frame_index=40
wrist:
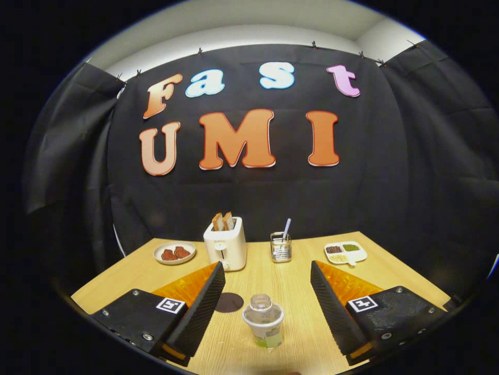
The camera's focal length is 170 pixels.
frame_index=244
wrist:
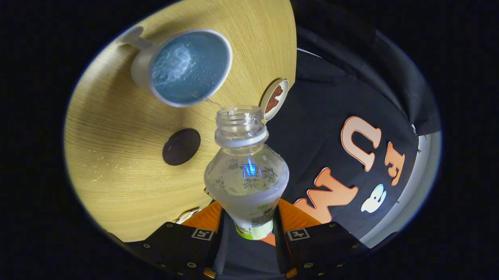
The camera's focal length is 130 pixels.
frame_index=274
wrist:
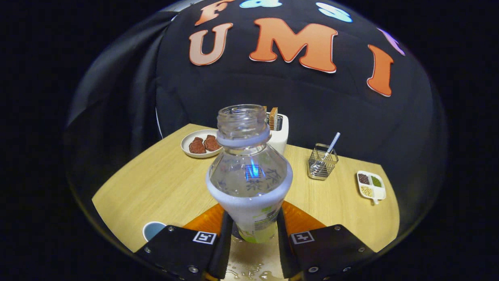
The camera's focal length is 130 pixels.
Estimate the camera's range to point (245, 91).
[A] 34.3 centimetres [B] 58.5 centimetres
[B] 58.5 centimetres

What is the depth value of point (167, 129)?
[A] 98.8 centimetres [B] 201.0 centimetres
[A] 98.8 centimetres

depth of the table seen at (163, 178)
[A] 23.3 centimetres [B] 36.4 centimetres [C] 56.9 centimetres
[B] 36.4 centimetres

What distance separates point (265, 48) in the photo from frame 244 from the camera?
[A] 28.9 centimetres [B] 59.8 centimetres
[A] 28.9 centimetres

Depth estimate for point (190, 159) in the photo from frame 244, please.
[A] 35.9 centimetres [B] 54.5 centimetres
[A] 35.9 centimetres

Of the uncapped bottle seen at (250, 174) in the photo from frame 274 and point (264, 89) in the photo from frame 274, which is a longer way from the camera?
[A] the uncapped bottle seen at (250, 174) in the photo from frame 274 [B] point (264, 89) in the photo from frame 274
[B] point (264, 89) in the photo from frame 274

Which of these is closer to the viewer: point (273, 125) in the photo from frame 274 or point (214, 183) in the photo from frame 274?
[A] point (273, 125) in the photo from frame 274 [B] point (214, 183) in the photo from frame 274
[B] point (214, 183) in the photo from frame 274

